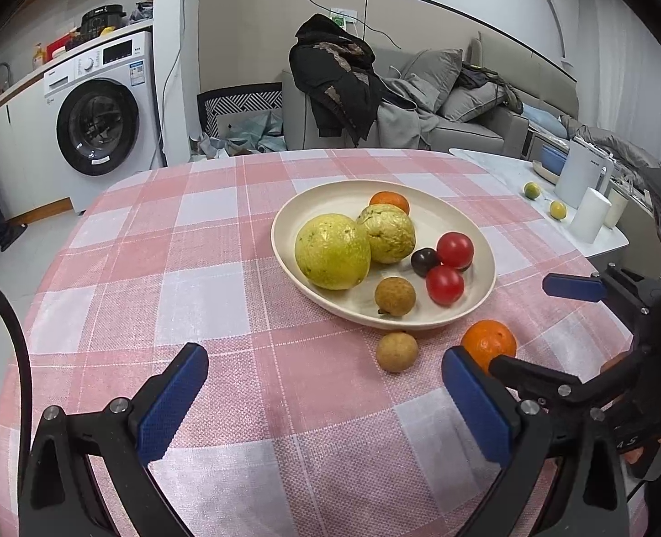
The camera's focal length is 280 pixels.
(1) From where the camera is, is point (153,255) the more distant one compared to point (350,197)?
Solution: No
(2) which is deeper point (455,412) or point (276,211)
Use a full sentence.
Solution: Checking point (455,412) against point (276,211), the farther from the camera turns out to be point (276,211).
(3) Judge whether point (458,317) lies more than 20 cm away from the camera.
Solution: No
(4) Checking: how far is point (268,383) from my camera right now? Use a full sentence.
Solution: Point (268,383) lies at roughly 15.5 cm from the camera.
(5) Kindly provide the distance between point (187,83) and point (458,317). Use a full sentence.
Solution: The distance separating point (187,83) and point (458,317) is roughly 142.9 cm.
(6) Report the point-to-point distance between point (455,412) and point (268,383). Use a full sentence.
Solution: Going straight from point (455,412) to point (268,383) covers 11.6 cm.
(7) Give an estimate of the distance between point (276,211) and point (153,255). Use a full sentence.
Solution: Going straight from point (276,211) to point (153,255) covers 13.7 cm.
